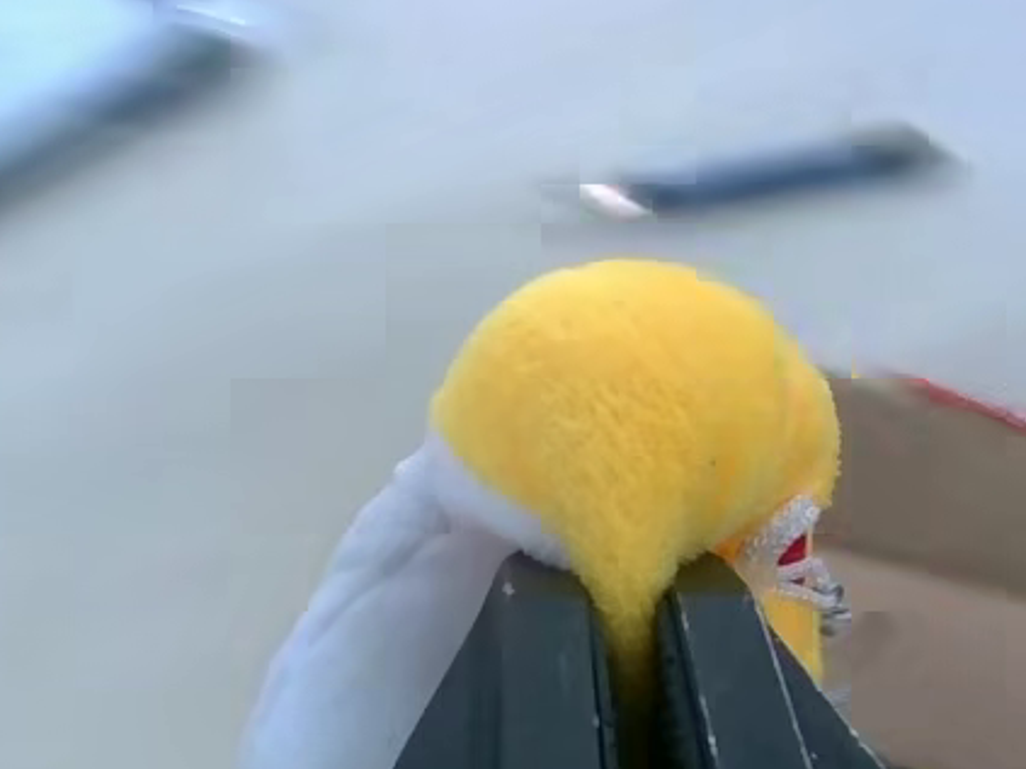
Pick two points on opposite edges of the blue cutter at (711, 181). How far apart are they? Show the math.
Real size ≈ 13.7 cm
Edge pixels: (581, 203), (936, 144)
Size in the image = √((936 − 581)² + (203 − 144)²) = 360 px
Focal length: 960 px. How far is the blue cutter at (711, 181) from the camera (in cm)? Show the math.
Depth = focal length × real size / size in the image = 960 × 13.7 / 360 = 36.5 cm
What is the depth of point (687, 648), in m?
0.071
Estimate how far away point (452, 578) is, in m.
0.093
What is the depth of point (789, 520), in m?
0.106
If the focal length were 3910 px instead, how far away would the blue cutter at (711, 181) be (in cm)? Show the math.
Depth = focal length × real size / size in the image = 3910 × 13.7 / 360 = 148.8 cm
